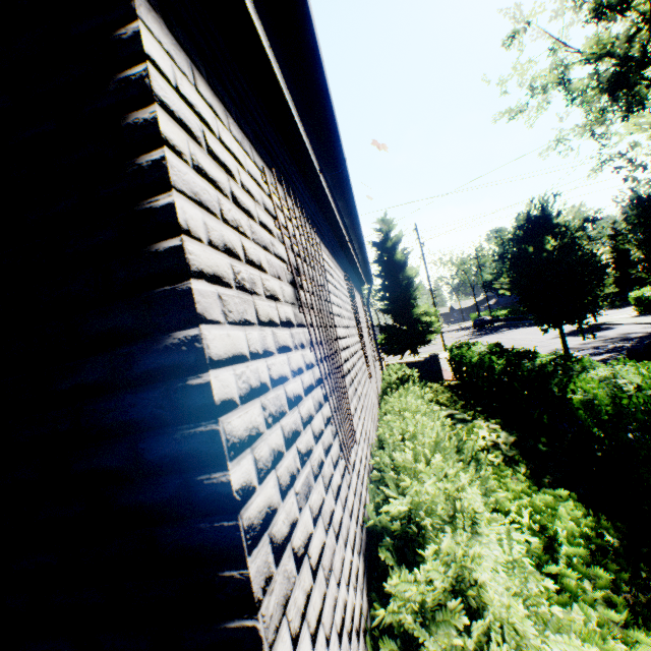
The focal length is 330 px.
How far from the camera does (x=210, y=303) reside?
879 mm

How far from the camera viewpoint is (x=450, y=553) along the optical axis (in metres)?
1.96

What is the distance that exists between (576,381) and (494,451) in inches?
66.1

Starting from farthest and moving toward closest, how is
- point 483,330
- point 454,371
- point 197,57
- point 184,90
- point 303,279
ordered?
1. point 483,330
2. point 454,371
3. point 303,279
4. point 197,57
5. point 184,90

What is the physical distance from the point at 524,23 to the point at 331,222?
2597cm

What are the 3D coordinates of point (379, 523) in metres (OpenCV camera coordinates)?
(0.36, 1.31, 2.16)

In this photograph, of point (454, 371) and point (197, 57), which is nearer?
point (197, 57)

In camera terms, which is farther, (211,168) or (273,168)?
(273,168)

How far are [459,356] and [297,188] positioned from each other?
11.2 metres

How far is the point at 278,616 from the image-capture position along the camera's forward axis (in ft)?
2.82

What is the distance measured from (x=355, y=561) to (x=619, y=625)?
223cm

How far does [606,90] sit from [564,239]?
1796cm

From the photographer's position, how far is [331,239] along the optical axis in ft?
14.8

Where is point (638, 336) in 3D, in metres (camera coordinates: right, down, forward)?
(15.95, 0.54, 16.59)

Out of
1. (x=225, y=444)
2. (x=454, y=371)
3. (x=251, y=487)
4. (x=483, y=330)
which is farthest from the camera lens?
(x=483, y=330)

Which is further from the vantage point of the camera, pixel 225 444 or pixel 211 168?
pixel 211 168

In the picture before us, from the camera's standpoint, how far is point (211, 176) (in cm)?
107

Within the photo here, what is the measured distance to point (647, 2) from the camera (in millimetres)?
17188

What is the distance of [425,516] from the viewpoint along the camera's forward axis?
2113 mm

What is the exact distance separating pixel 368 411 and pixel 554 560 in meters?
2.22

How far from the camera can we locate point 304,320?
6.23 ft

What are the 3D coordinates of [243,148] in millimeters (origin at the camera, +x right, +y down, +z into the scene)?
(-376, -814, 1493)

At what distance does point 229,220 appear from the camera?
1139 millimetres
